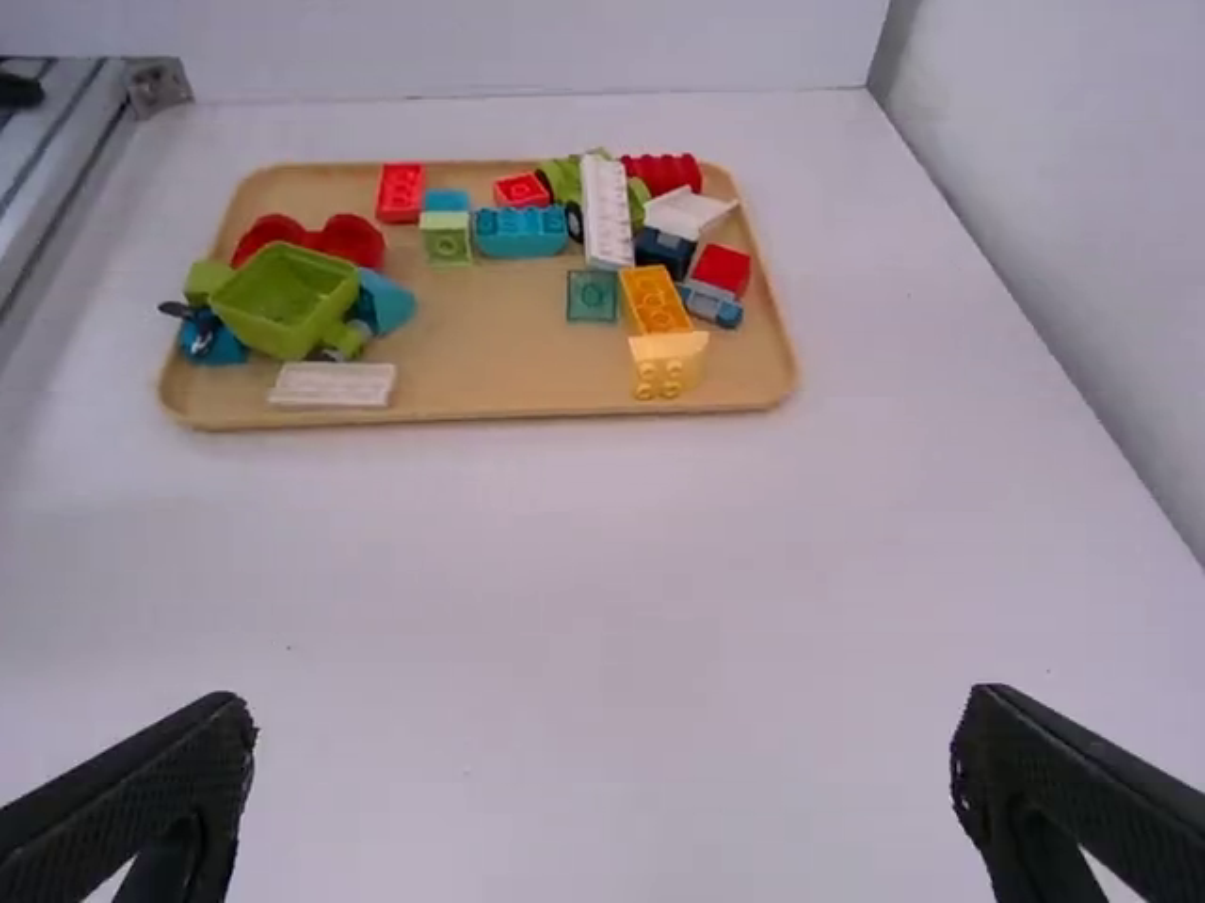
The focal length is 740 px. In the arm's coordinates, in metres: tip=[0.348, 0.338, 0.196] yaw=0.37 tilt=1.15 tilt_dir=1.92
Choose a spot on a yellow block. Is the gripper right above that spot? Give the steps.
Yellow block: pixel (667, 358)
Spot straight below the gripper: below the picture
Error right in the picture ≈ 0.042 m
Error up in the picture ≈ 0.284 m
Picture right, in the arm's axes = (cos(yaw), sin(yaw)) = (cos(0.37), sin(0.37)) = (0.932, 0.362)
Picture up, in the arm's axes = (-sin(yaw), cos(yaw)) = (-0.362, 0.932)
Move = error right * picture right + error up * picture up = 0.042 * (0.932, 0.362) + 0.284 * (-0.362, 0.932) = (-0.064, 0.280) m
Target = tip + move = (0.348, 0.338) + (-0.064, 0.280) = (0.284, 0.618) m
Length of the move = sqrt((-0.064)^2 + 0.280^2) = 0.287 m
Lined up (within 0.02 m)? 0.287 >= 0.02, so no
